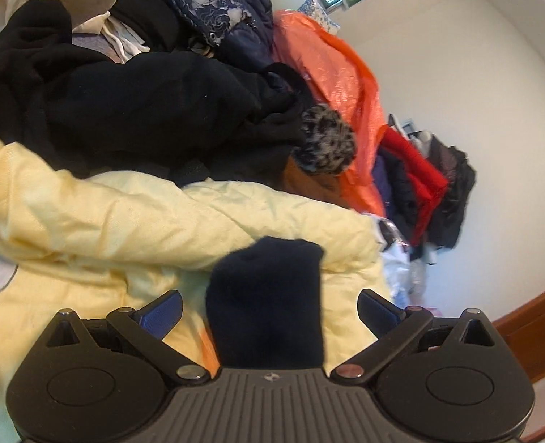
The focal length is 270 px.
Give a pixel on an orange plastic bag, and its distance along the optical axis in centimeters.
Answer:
(332, 77), 48.1 centimeters

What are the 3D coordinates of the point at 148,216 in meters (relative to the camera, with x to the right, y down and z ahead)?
(-0.062, -0.003, 0.127)

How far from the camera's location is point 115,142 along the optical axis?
13.2 centimetres

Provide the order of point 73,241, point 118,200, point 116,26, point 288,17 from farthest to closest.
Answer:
point 288,17 > point 116,26 > point 118,200 > point 73,241

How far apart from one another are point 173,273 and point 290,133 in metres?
0.15

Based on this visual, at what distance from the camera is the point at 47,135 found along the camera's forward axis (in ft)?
0.31

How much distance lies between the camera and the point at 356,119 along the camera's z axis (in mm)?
509

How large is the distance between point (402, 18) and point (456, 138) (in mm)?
1244

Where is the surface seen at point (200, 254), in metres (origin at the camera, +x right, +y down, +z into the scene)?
(-0.040, 0.018, 0.145)

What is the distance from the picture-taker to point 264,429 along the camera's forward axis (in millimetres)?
41

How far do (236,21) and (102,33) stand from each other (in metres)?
0.20

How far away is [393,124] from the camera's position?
1.58 m

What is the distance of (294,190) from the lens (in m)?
0.30

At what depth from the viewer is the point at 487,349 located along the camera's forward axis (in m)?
0.05

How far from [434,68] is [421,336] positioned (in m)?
2.50

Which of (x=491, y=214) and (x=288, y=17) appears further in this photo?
(x=491, y=214)

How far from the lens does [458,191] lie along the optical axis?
133.0 cm

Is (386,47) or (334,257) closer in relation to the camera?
(334,257)

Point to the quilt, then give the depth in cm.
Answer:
(129, 217), 11.8 cm
